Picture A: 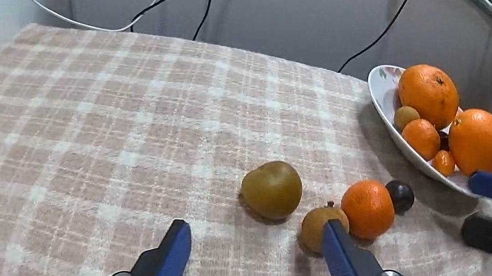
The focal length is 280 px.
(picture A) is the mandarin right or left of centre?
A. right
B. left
A.
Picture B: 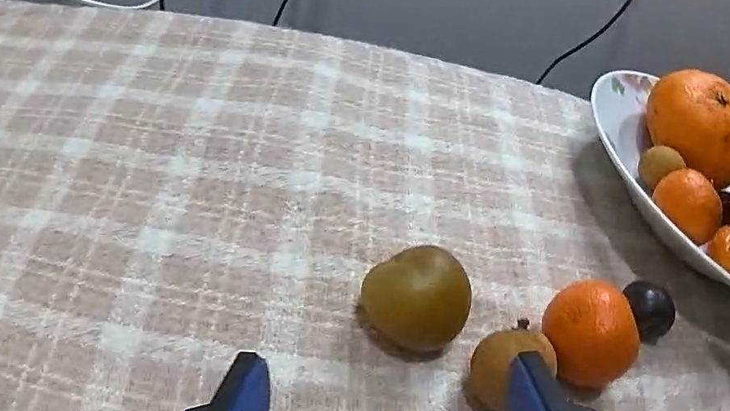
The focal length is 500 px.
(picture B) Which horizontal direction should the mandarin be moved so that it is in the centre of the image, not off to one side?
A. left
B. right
A.
